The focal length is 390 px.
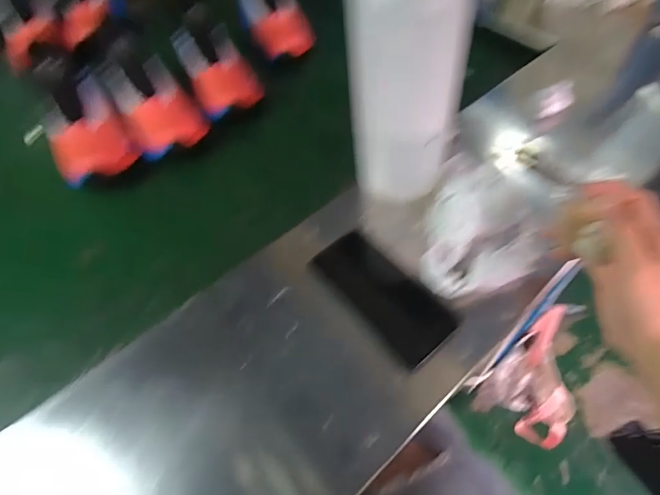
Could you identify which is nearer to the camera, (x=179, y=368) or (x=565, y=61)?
(x=179, y=368)

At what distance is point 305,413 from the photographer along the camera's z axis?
0.32 m

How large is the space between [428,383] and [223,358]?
0.19 metres

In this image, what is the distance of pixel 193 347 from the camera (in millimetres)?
371

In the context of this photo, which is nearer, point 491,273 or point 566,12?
point 491,273

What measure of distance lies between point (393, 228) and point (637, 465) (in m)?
0.29

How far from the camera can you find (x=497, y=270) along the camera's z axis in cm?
37.2

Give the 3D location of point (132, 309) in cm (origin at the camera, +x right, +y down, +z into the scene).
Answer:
(-21.2, 6.8, 44.2)

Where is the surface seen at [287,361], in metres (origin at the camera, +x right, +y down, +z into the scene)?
(-0.037, 0.103, 0.355)

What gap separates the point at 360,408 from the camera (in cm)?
32.7

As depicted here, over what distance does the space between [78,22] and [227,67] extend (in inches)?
11.88

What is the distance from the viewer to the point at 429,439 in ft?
1.19

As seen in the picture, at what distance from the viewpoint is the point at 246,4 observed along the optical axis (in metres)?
0.71

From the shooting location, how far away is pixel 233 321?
387 mm

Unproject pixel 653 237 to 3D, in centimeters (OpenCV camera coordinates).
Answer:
(24.1, -0.7, 27.4)

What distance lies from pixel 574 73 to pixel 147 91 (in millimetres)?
646

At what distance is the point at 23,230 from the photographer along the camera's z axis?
1.687 feet

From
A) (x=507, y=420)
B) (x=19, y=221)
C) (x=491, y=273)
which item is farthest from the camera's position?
(x=507, y=420)

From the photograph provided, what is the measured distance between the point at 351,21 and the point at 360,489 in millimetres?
371

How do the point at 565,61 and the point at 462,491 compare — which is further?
the point at 565,61

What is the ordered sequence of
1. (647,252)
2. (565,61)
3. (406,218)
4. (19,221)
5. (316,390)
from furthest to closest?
1. (565,61)
2. (19,221)
3. (406,218)
4. (316,390)
5. (647,252)

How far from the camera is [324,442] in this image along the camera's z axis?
0.31 m

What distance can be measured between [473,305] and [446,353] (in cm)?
5.3
